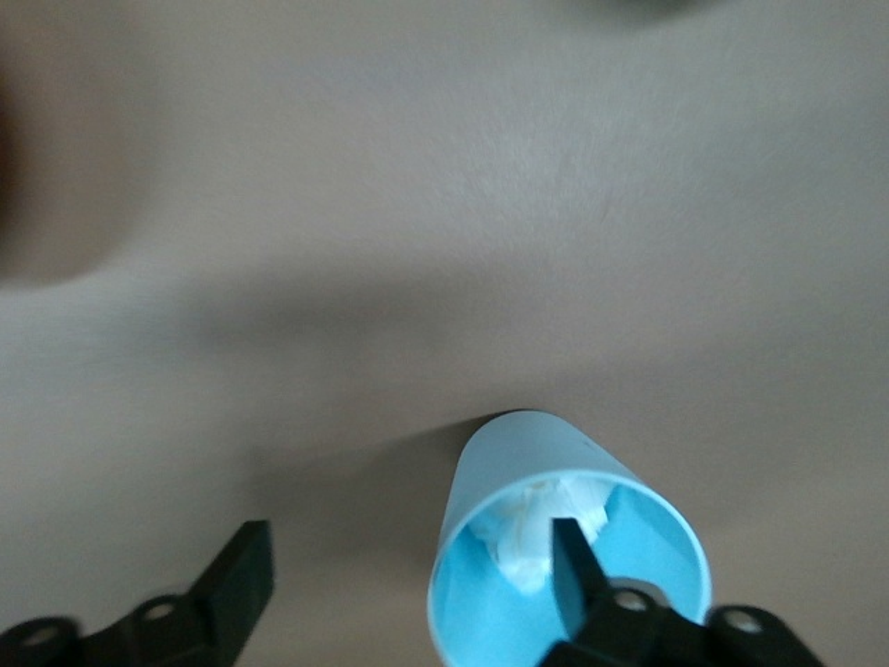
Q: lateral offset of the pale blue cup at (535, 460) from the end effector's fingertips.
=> 3.7 cm right
